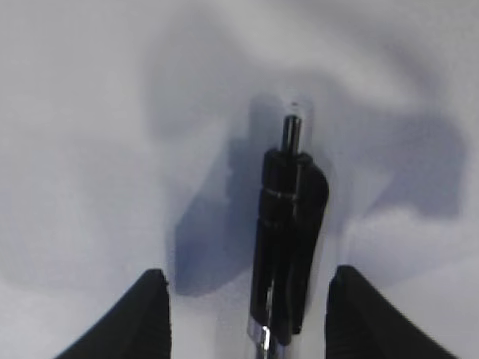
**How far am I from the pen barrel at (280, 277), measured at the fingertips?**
0.9 cm away.

